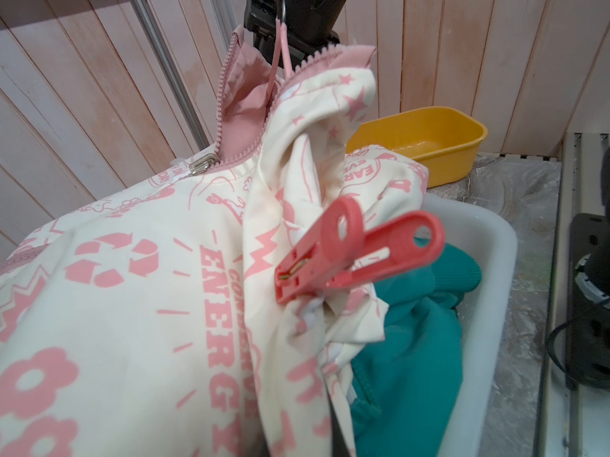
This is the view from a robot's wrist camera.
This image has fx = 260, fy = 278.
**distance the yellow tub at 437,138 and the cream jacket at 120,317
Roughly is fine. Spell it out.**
Fifty-three centimetres.

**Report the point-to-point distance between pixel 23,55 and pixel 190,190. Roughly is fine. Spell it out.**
Fifty-seven centimetres.

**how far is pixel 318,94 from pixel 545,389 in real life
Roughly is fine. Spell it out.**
Twenty-seven centimetres.

